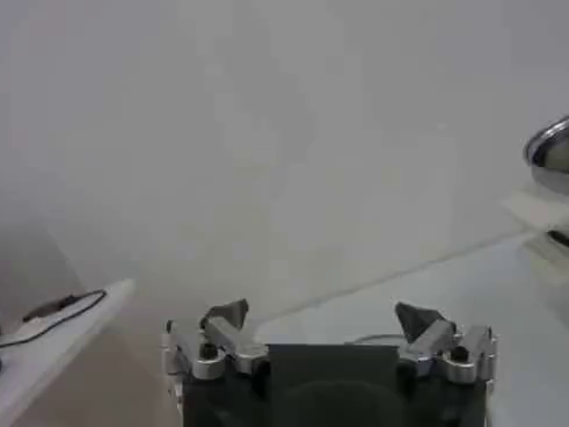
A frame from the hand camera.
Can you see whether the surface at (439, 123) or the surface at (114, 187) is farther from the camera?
surface at (114, 187)

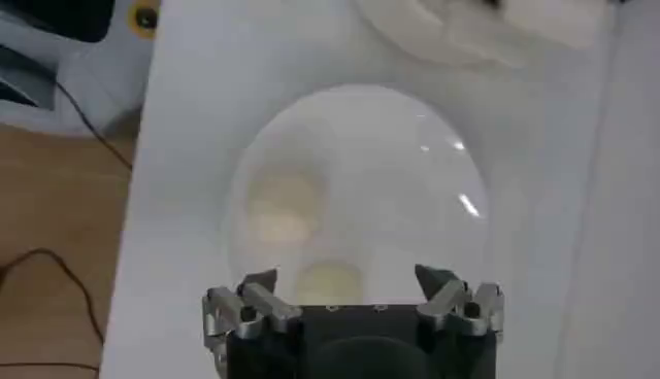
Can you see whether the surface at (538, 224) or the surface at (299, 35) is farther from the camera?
surface at (538, 224)

